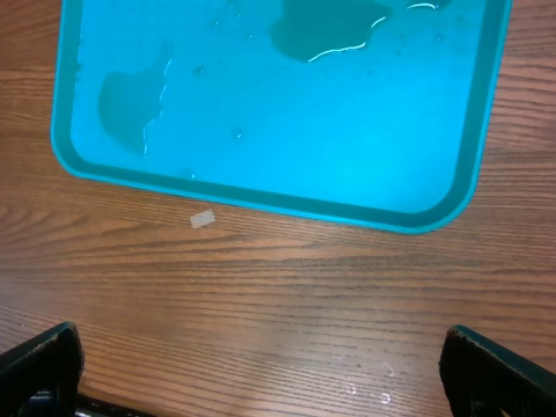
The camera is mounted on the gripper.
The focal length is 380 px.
From the fingertips, how would one move along the gripper's axes to arrive at the tray near (300, 108) (centimetres)?

right by 3.5 cm, then up by 1.2 cm, then forward by 27.0 cm

